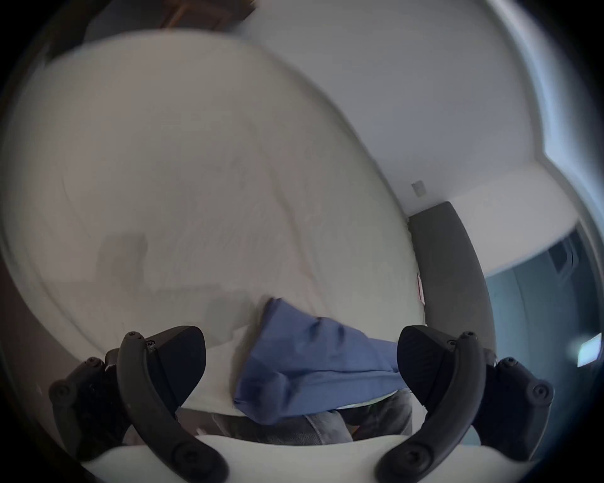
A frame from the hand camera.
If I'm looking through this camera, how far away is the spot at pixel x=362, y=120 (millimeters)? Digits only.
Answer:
1083
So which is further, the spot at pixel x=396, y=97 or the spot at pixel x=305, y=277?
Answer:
spot at pixel x=396, y=97
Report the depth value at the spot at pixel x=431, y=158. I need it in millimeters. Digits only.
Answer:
1144
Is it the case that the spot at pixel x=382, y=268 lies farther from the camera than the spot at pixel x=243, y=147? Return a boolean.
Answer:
True
